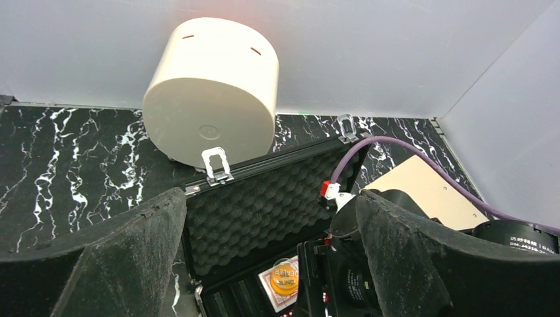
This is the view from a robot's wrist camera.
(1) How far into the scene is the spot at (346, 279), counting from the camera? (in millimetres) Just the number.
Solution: 296
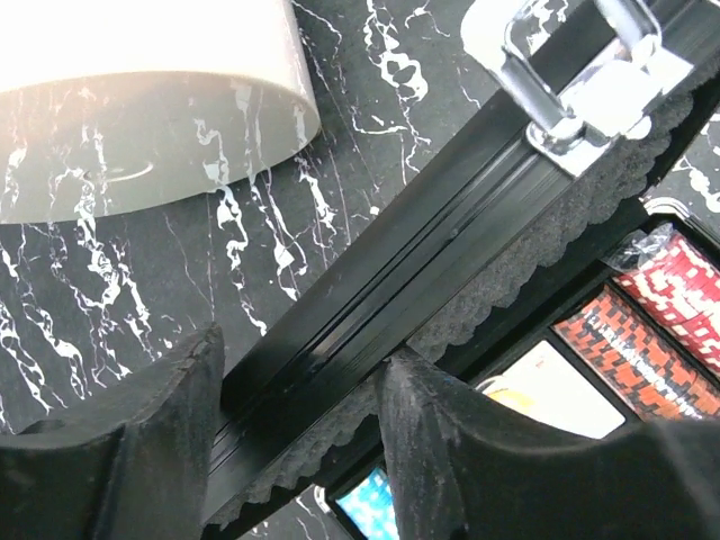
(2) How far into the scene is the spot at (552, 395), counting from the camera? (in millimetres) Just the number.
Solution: 315
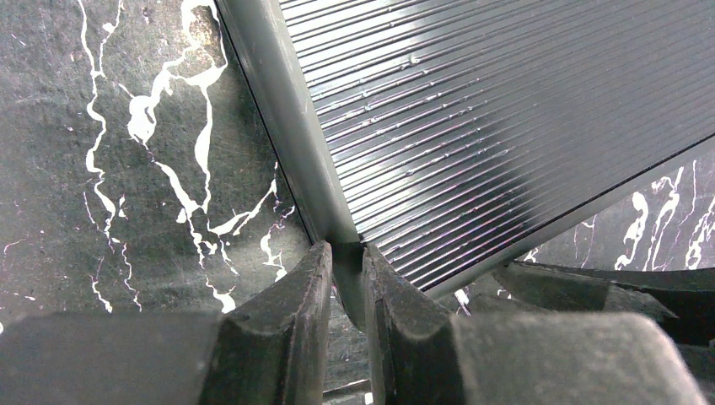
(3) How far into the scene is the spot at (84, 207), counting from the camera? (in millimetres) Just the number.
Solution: 167
